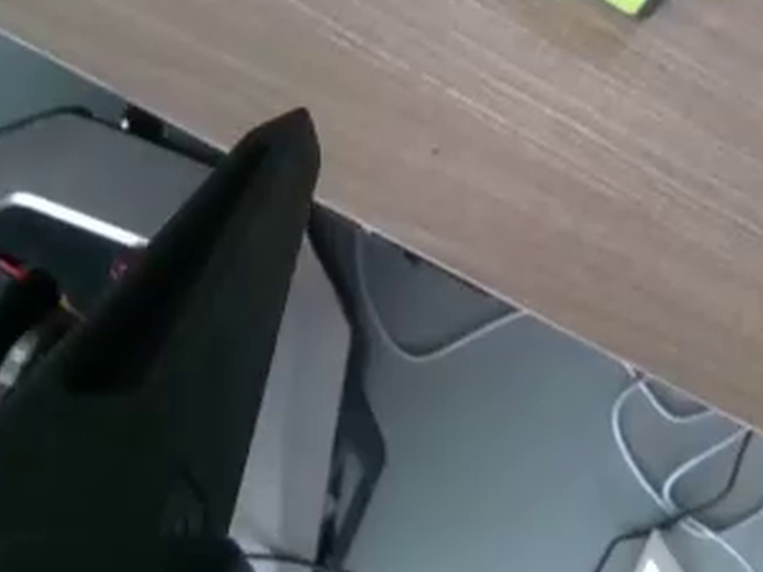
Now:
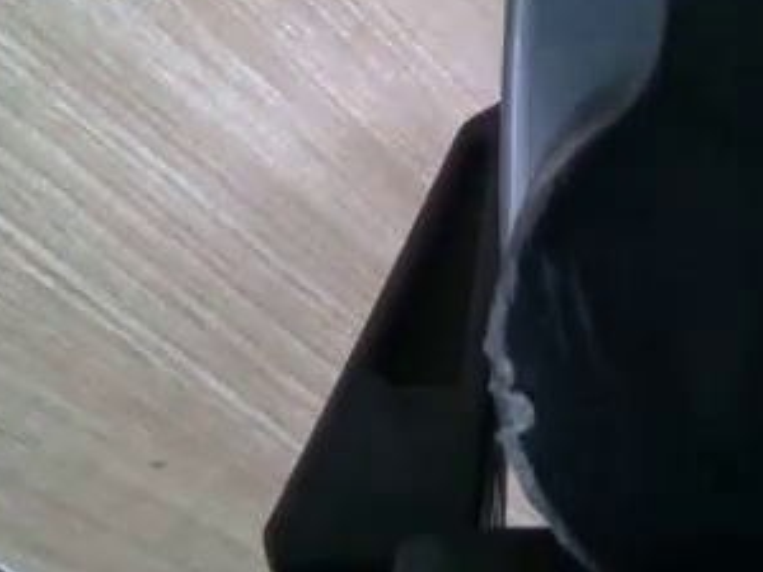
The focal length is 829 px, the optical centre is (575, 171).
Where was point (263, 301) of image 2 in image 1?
[469, 40]
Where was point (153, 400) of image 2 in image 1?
[415, 114]
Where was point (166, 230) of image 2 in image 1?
[397, 2]
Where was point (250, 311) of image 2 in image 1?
[463, 48]
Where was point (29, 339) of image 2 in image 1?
[332, 84]
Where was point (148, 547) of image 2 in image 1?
[433, 209]
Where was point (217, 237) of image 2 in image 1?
[430, 2]
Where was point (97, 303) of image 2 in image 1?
[367, 56]
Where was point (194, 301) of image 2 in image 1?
[425, 46]
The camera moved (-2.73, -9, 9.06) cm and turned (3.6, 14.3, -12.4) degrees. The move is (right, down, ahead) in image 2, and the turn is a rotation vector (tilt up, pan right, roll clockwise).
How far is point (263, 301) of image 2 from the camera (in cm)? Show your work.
Match in image 1: (469, 40)
Lens distortion: small
With the camera's turn undone = (469, 40) rotated by (-3.6, -14.3, 12.4) degrees = (278, 43)
Shift in y = 43 − 301 = -258 px
Pixels from centre = 43 − 171 = -128 px
Depth = (focal length × move down − pixels from centre × move ahead) ÷ shift = (829 × (-9) − (-128) × 9.06) ÷ (-258) = (-7461 − (-1159.68)) ÷ (-258) = -6301.32 ÷ (-258) = 24.4 cm
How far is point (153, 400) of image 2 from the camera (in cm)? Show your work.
Match in image 1: (415, 114)
Lens distortion: small
With the camera's turn undone = (415, 114) rotated by (-3.6, -14.3, 12.4) degrees = (199, 104)
Shift in y = 104 − 400 = -296 px
Pixels from centre = 104 − 171 = -67 px
Depth = (focal length × move down − pixels from centre × move ahead) ÷ shift = (829 × (-9) − (-67) × 9.06) ÷ (-296) = (-7461 − (-607.02)) ÷ (-296) = -6853.98 ÷ (-296) = 23.2 cm
